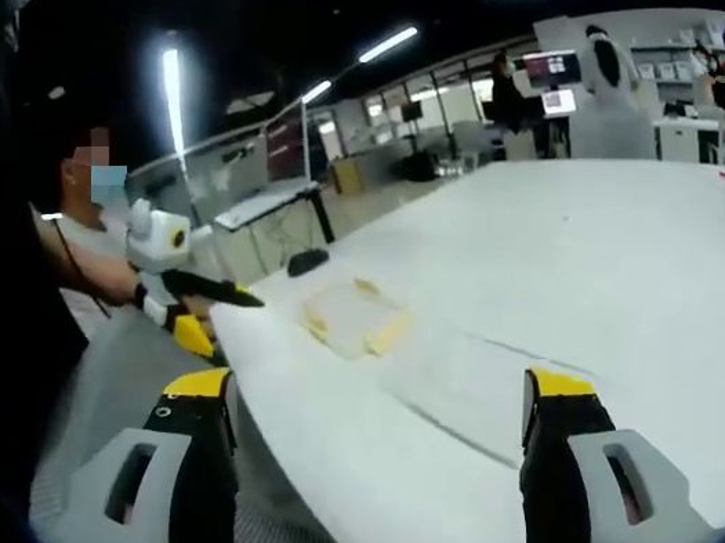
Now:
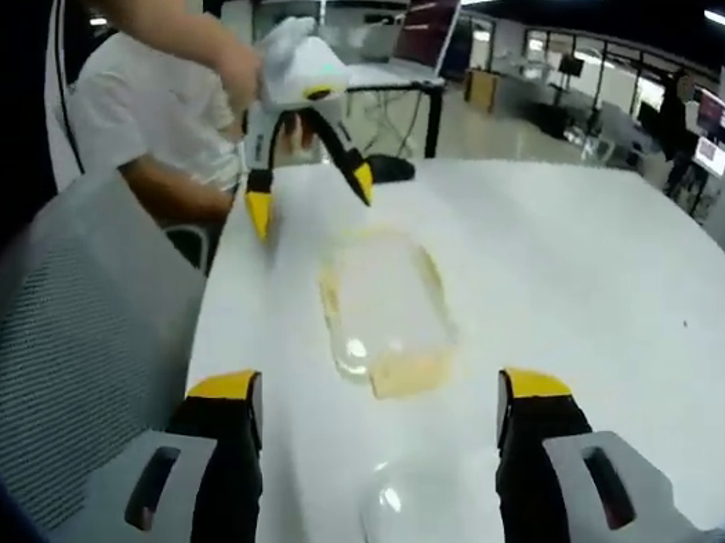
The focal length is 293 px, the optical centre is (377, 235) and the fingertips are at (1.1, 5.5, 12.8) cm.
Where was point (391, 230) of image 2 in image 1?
[333, 286]
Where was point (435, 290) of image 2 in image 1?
[376, 296]
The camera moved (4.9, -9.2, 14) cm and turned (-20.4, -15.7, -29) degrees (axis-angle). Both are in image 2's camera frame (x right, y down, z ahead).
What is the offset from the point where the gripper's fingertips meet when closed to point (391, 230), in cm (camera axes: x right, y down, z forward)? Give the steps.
In image 1: (333, 286)
Lens distortion: small
Without the rotation = (333, 286) rotated by (20.4, 15.7, 29) degrees = (418, 177)
Parallax in y = 177 − 230 = -53 px
Pixels from centre = 177 − 235 = -58 px
Depth = (focal length × move down − pixels from centre × move ahead) / parallax = (293 × (-9.2) − (-58) × 14) / (-53) = (-2695.6 − (-812)) / (-53) = -1883.6 / (-53) = 35.5 cm
Right of the camera = (x − centre x) × depth / focal length = (391 − 377) × 35.5 / 293 = 1.7 cm
Down from the camera = (y − centre y) × depth / focal length = (230 − 235) × 35.5 / 293 = -0.6 cm
From the fingertips = (right, down, depth) − fingertips = (1.7, -0.6, 35.5) − (1.1, 5.5, 12.8) = (0.6, -6.1, 22.7) cm
If I closed now, would that point be between the fingertips? no
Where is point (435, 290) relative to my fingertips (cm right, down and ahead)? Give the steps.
In image 1: (376, 296)
Lens distortion: small
Without the rotation = (376, 296) rotated by (20.4, 15.7, 29) degrees = (451, 207)
Parallax in y = 207 − 290 = -83 px
Pixels from centre = 207 − 235 = -28 px
Depth = (focal length × move down − pixels from centre × move ahead) / parallax = (293 × (-9.2) − (-28) × 14) / (-83) = (-2695.6 − (-392)) / (-83) = -2303.6 / (-83) = 27.8 cm
Right of the camera ≈ 5.7 cm
Down from the camera ≈ 5.3 cm
From the fingertips = (right, down, depth) − fingertips = (5.7, 5.3, 27.8) − (1.1, 5.5, 12.8) = (4.6, -0.2, 15.0) cm
If I closed now, would that point be between the fingertips? no
